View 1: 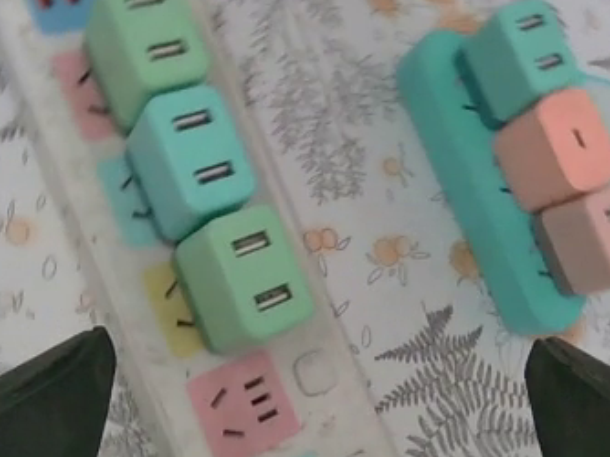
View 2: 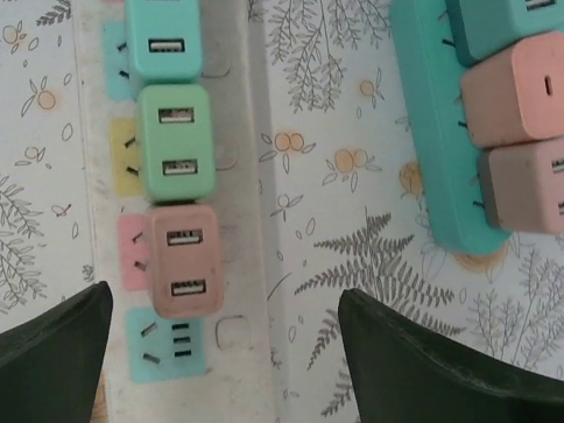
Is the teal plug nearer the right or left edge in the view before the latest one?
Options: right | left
left
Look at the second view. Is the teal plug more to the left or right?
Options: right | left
right
